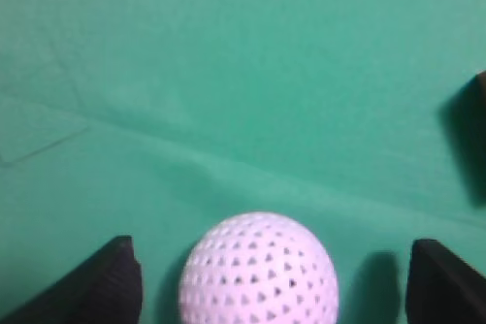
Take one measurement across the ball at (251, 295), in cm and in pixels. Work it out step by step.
Actual span ≈ 4.0 cm
Opposite edges: (179, 295), (338, 295)
Apparent span = 338 − 179 = 159 px
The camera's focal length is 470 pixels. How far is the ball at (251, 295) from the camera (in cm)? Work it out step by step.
Depth = focal length × actual span / apparent span = 470 × 4.0 / 159 = 11.8 cm
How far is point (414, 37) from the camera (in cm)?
14.9
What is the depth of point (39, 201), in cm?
15.2
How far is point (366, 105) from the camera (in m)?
0.15
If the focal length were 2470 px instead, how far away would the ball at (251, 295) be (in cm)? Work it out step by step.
Depth = focal length × actual span / apparent span = 2470 × 4.0 / 159 = 62.1 cm
